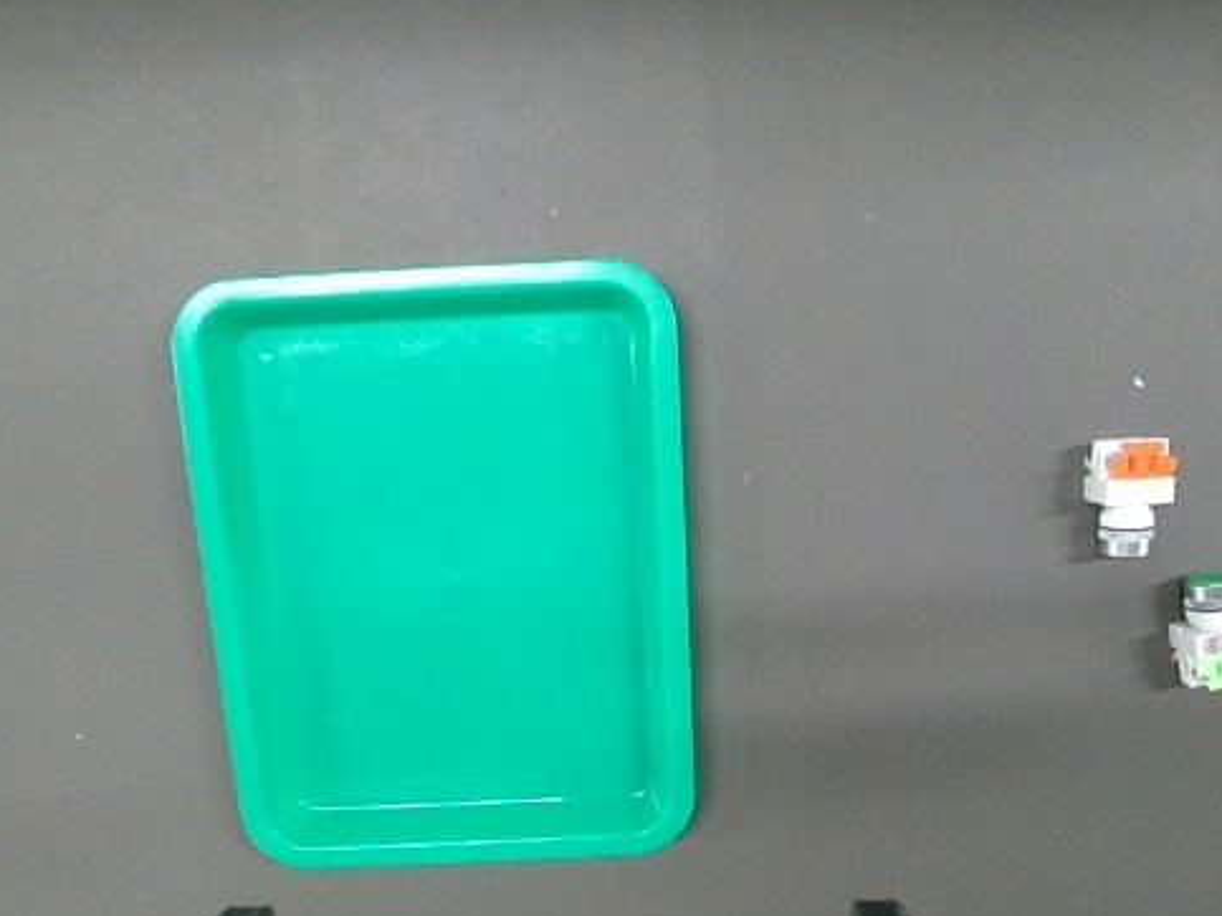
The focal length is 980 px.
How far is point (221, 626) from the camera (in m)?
0.540
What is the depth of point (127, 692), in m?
0.579
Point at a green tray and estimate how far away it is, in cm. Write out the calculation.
Pixel: (433, 454)
Opposite edges: (421, 269), (450, 858)
Size in pixels = √((450 − 421)² + (858 − 269)²) = 590 px
Actual size ≈ 33.0 cm
Distance from the camera = focal length × actual size ÷ size in pixels = 980 × 33.0 ÷ 590 = 54.8 cm
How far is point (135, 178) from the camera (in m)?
0.516
